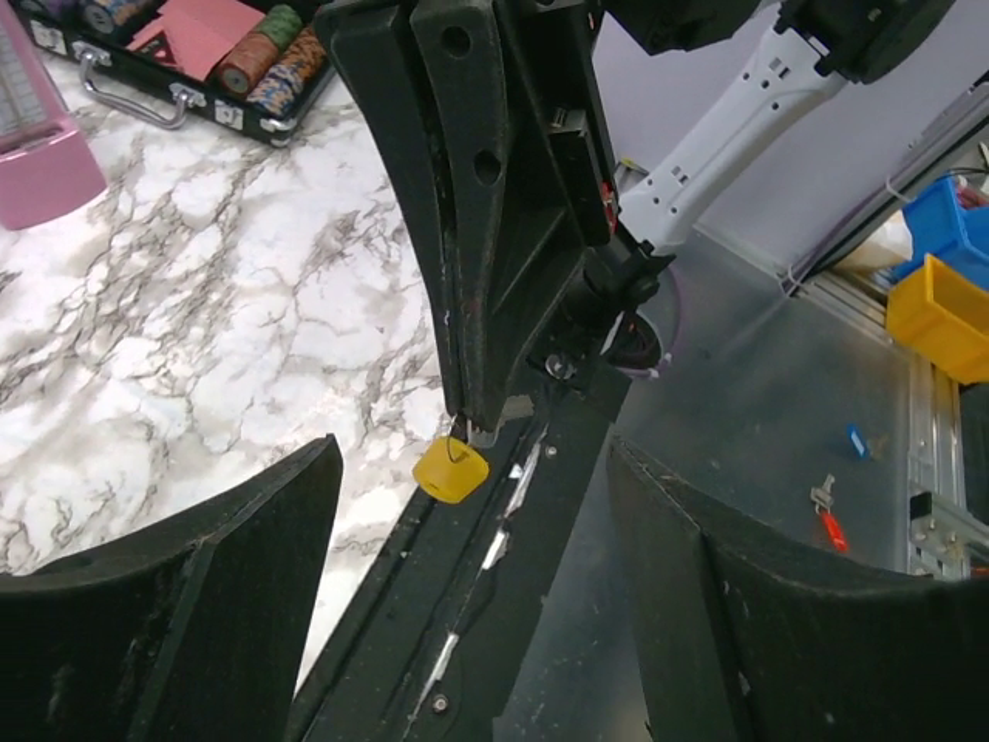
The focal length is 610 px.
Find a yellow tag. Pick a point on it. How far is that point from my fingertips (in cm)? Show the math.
Where the fingertips would meet: at (472, 454), depth ≈ 14.9 cm
Yellow tag: at (452, 470), depth ≈ 20.3 cm
Forward = object depth - fingertip depth = 20.3 - 14.9 = 5.4 cm
Right of the fingertips ≈ -0.9 cm
Down from the fingertips ≈ 1.2 cm
Total distance = sqrt(forward^2 + right^2 + down^2) = sqrt(5.4^2 + (-0.9)^2 + 1.2^2) = 5.6 cm
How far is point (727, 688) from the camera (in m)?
0.072
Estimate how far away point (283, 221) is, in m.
0.617
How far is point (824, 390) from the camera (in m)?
0.778
